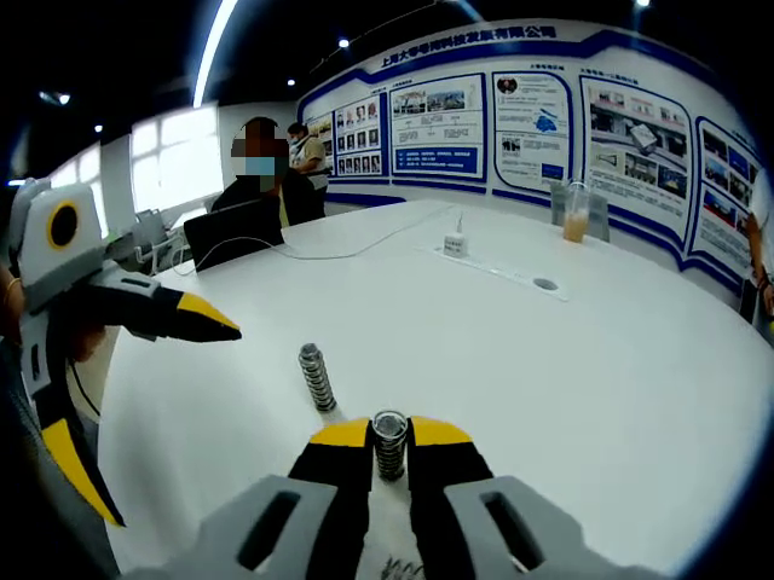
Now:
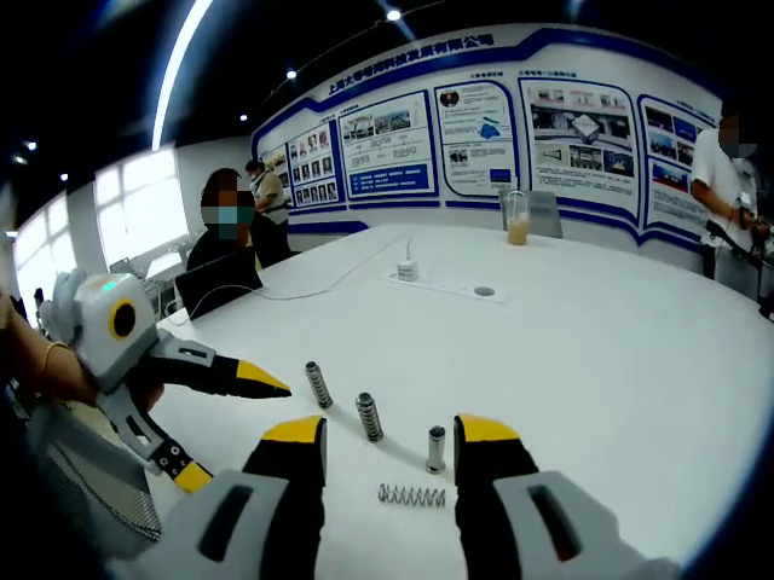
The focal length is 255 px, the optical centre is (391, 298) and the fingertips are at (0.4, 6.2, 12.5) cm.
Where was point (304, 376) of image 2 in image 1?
[297, 364]
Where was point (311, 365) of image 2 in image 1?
[310, 350]
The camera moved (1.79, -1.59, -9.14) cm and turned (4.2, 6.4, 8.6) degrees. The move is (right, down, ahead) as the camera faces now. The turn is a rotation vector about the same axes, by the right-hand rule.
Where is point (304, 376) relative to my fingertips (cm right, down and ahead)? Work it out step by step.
Same point in image 1: (297, 364)
Lens distortion: too large to triangulate
Estimated depth ≈ 30.3 cm
Right of the camera ≈ -11.2 cm
Down from the camera ≈ 10.0 cm
Offset = (right, down, depth) - fingertips = (-11.2, 10.0, 30.3) - (0.4, 6.2, 12.5) = (-11.6, 3.8, 17.8) cm
Between the fingers? no
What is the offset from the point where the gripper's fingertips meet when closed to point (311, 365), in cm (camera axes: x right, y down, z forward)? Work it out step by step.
Same point in image 1: (310, 350)
Lens distortion: too large to triangulate
Estimated depth ≈ 23.8 cm
Right of the camera ≈ -7.9 cm
Down from the camera ≈ 6.6 cm
Offset = (right, down, depth) - fingertips = (-7.9, 6.6, 23.8) - (0.4, 6.2, 12.5) = (-8.3, 0.4, 11.3) cm
Between the fingers? no
